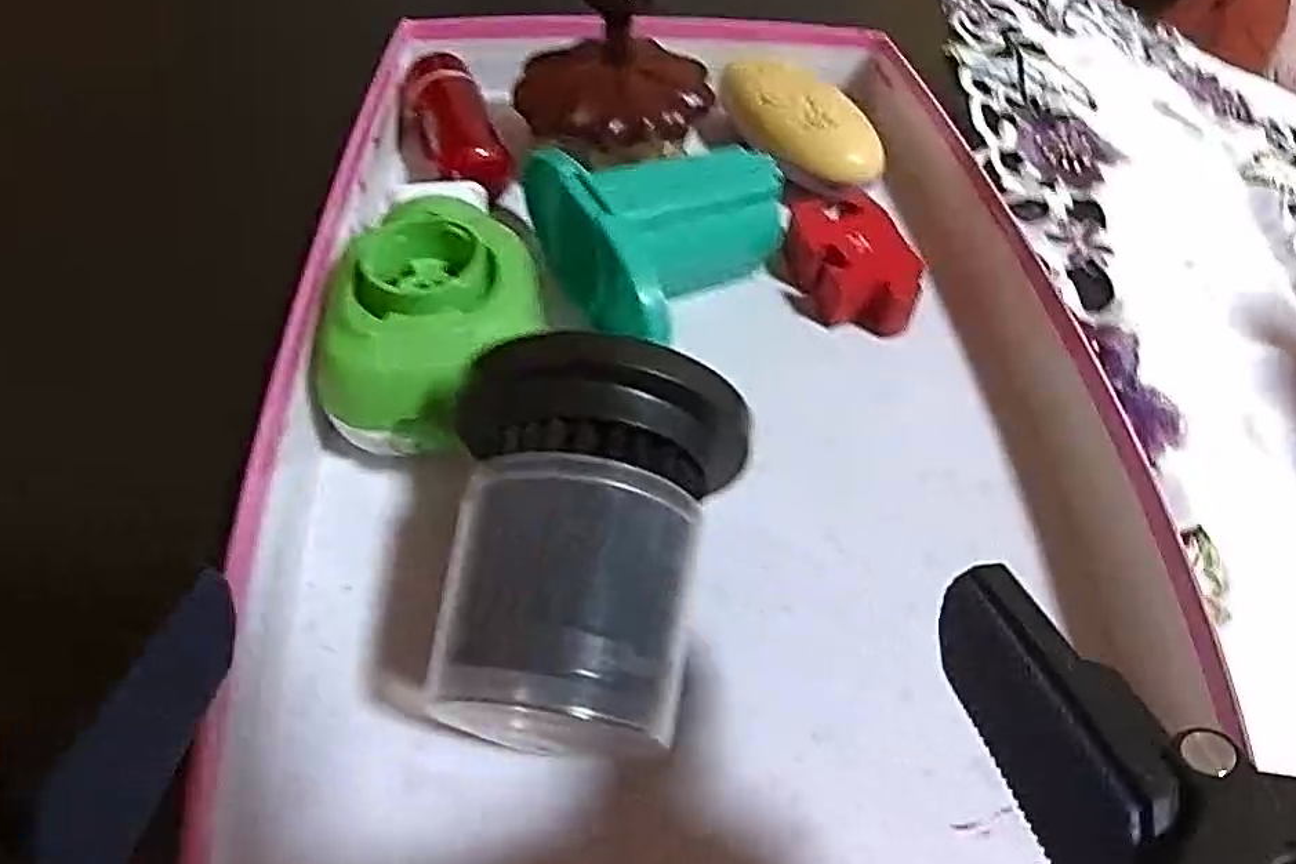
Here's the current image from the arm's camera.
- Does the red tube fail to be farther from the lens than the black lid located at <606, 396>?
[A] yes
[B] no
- [B]
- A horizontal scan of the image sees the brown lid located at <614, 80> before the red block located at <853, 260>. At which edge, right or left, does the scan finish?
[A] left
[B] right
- [B]
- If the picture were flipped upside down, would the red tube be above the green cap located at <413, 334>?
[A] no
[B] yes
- [A]
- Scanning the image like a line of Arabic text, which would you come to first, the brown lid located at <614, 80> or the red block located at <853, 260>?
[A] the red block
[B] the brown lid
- [A]
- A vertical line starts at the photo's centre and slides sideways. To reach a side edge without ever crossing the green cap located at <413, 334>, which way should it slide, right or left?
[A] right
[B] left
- [A]
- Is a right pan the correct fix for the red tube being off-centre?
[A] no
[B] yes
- [A]
